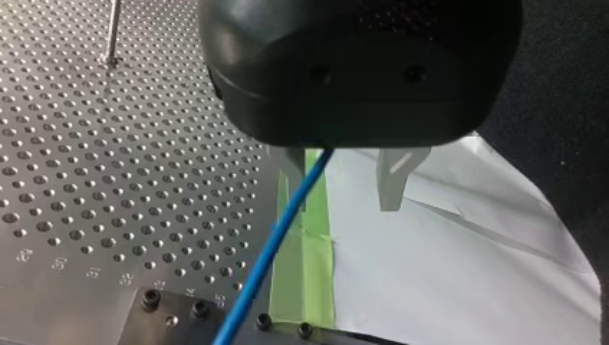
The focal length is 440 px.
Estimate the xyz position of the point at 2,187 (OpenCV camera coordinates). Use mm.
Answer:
(-205, 1, 292)

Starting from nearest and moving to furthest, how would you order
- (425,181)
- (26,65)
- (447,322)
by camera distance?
(447,322) < (26,65) < (425,181)

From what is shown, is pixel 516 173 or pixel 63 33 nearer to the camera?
pixel 63 33

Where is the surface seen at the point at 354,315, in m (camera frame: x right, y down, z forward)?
(0.033, 0.097, 0.329)

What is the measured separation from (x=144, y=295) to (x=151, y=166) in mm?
133

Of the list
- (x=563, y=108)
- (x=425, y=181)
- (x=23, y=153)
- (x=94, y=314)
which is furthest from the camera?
(x=563, y=108)

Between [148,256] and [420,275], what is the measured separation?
0.771ft

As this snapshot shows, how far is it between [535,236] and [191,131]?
0.429 metres

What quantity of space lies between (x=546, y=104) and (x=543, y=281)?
309mm

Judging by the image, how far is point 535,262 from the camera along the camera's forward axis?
49.6 centimetres

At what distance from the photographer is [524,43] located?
0.697 metres

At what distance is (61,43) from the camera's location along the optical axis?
0.448 meters

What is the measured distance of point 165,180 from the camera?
361mm

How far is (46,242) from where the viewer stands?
0.274 metres

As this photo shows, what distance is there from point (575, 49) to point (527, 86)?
0.083m

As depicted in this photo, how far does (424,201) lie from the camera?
50.5 cm

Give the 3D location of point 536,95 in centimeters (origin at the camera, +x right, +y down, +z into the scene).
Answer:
(34.7, -13.9, 67.1)

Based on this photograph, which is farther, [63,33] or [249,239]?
[63,33]

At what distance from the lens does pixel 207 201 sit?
356 millimetres

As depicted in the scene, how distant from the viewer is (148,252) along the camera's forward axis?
0.977 ft

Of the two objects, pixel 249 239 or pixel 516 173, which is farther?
pixel 516 173

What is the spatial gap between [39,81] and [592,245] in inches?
25.70

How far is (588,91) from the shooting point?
606 mm
